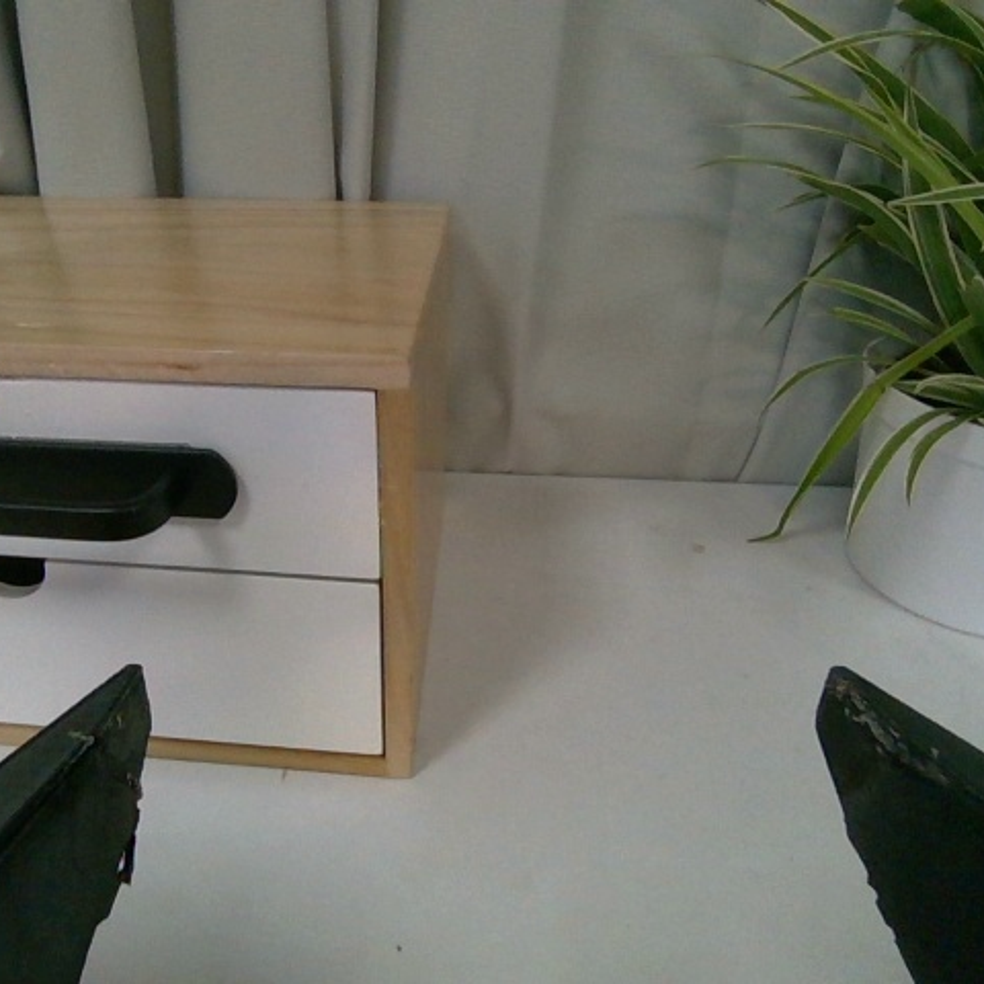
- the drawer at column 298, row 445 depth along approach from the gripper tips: 0.19 m
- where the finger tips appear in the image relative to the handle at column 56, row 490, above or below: below
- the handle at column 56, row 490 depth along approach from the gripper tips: 0.18 m
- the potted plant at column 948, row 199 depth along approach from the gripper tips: 0.26 m
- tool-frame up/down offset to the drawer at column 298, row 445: down: 0.06 m
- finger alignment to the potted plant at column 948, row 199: right: 0.21 m / up: 0.01 m
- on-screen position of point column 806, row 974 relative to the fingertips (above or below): below
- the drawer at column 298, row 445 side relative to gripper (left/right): left
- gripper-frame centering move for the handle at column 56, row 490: left: 0.13 m / down: 0.07 m
